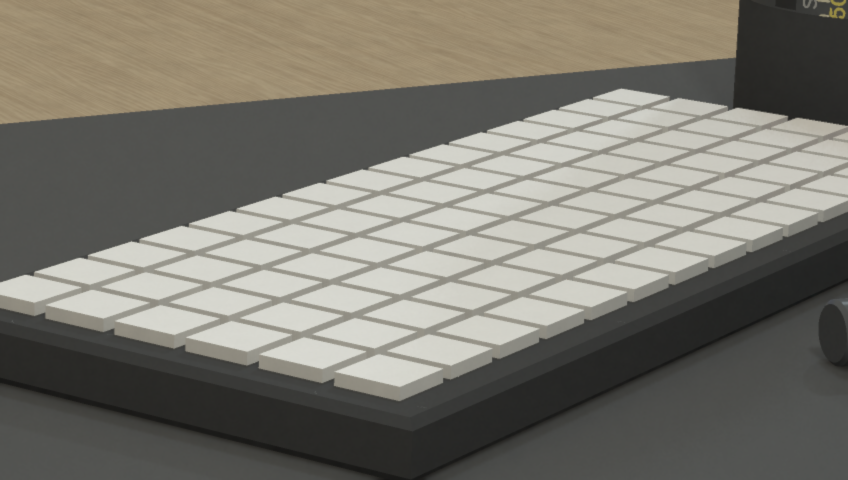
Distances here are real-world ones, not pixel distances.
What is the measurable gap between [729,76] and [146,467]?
1.429 feet

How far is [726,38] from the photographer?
17.333 feet

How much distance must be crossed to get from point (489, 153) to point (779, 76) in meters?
0.131

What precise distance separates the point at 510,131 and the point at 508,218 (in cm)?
9.3

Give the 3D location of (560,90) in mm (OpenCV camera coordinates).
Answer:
(43, -47, 1014)

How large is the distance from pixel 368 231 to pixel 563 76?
0.274 metres

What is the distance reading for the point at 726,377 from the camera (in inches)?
28.44

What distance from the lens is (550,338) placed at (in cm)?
69.8

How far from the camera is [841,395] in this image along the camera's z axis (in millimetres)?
712

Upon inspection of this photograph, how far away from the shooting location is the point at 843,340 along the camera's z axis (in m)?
0.728

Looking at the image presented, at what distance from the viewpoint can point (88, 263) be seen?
732 millimetres

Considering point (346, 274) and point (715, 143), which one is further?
point (715, 143)

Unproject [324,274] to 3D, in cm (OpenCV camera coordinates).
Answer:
(-2.2, 0.8, 73.0)

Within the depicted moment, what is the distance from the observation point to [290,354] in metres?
0.669

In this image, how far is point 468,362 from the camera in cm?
67.1

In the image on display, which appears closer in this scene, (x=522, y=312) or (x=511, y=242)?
(x=522, y=312)

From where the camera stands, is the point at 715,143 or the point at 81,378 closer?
the point at 81,378

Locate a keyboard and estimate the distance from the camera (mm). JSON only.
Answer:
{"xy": [448, 284], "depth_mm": 726}
